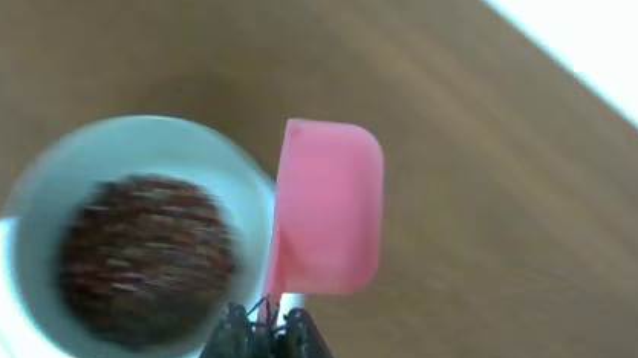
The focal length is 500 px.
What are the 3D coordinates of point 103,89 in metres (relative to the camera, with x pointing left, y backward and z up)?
(0.151, -0.333, 0.063)

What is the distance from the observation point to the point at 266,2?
1.314 feet

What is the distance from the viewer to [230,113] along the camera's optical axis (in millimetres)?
352

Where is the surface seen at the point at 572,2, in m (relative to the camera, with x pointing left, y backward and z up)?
(-0.209, -0.420, 0.146)

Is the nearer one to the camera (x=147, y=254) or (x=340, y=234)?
(x=340, y=234)

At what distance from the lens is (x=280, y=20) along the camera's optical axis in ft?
1.30

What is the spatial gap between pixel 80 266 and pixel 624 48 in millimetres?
433

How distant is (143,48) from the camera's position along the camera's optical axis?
354mm

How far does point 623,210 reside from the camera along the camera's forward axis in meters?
0.41

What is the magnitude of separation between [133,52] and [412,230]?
0.780 feet

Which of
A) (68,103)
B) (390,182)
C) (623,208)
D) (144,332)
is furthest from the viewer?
(623,208)

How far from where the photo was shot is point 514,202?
387 millimetres

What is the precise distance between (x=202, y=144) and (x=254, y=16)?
18.1cm

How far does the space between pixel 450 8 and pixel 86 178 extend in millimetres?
350

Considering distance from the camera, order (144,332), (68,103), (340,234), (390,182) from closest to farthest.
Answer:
1. (340,234)
2. (144,332)
3. (68,103)
4. (390,182)

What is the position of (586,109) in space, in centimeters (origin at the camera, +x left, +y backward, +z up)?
(-23.0, -44.5, 6.1)

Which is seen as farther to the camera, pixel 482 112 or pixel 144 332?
pixel 482 112

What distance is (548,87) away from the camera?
1.455 ft

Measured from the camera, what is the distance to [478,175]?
388 millimetres

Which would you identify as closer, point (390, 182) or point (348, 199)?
point (348, 199)

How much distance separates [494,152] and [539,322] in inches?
5.00

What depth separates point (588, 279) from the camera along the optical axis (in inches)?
14.90

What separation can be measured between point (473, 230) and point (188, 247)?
20.9 cm
